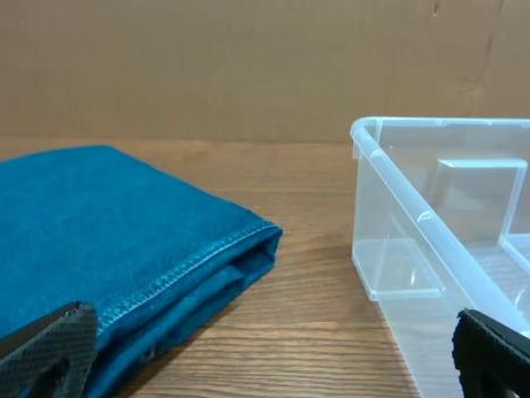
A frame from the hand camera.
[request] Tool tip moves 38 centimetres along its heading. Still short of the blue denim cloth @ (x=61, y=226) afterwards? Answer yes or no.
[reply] no
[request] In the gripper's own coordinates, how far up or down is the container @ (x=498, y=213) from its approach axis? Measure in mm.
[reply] In the gripper's frame, the vertical correction needed to align with the container @ (x=498, y=213) is 114 millimetres down.
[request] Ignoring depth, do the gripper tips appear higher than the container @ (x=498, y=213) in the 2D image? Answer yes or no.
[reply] No.
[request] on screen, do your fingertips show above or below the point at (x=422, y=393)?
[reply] In the photo, the fingertips are above the point at (x=422, y=393).
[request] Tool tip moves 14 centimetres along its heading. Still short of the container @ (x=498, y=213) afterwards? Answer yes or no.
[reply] yes
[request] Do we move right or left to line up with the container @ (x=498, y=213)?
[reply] The container @ (x=498, y=213)? right.
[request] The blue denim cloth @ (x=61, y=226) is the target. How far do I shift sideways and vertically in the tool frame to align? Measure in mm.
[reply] It's 180 millimetres to the left and 92 millimetres down.
